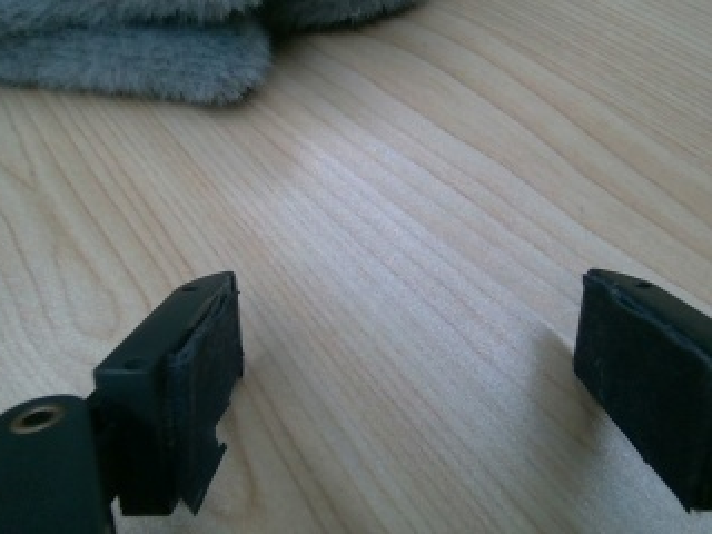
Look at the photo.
Question: Is the surface at (383, 383) out past 0.05 m from the camera? Return a boolean.
Answer: True

Question: the depth at the surface at (657, 432)?
Answer: Looking through the camera, the surface at (657, 432) is about 0.069 m away.

Question: What is the depth value of the surface at (659, 256)?
Answer: The photo places the surface at (659, 256) at a depth of 0.117 m.

Question: Which of the surface at (403, 136) and the surface at (459, 354) is at the front, depth-wise?
Answer: Weighing the surface at (403, 136) against the surface at (459, 354) for camera distance, the nearer is the surface at (459, 354).

Question: Does the surface at (557, 228) lie beyond 0.08 m of the camera? Return a boolean.
Answer: True

Question: Please tell me the depth of the surface at (152, 236) as seen from the camera.
Answer: The surface at (152, 236) sits 0.121 m from the camera.

